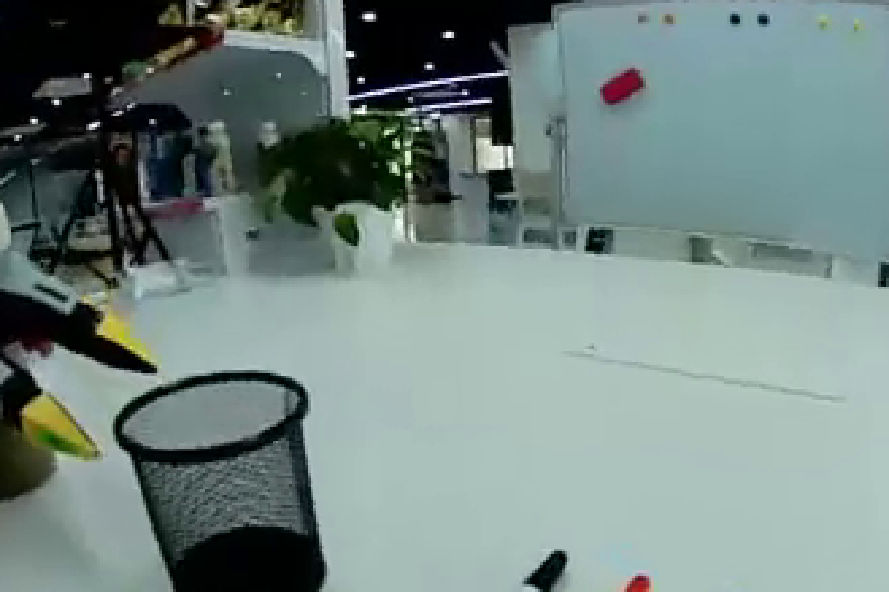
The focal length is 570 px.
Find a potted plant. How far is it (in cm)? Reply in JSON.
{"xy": [333, 171], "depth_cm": 100.9}
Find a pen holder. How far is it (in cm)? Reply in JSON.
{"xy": [236, 536], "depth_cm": 21.6}
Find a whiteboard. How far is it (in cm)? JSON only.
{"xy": [766, 128], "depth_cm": 103.6}
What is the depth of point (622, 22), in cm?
117.5
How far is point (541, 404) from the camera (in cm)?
45.7
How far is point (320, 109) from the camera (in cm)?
133.5
